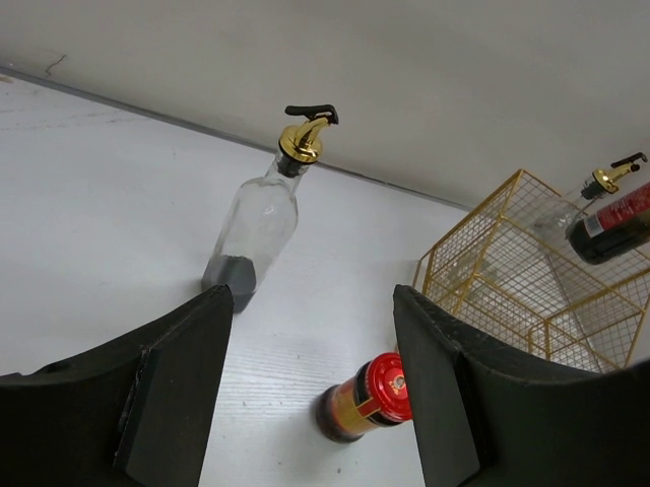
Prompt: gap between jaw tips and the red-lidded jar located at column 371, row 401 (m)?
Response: Distance from the fingertips to the red-lidded jar located at column 371, row 401: 0.255 meters.

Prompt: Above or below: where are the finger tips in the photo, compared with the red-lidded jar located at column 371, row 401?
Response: The finger tips appear above the red-lidded jar located at column 371, row 401 in the photo.

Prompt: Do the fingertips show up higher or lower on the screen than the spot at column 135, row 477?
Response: The fingertips are higher in the image.

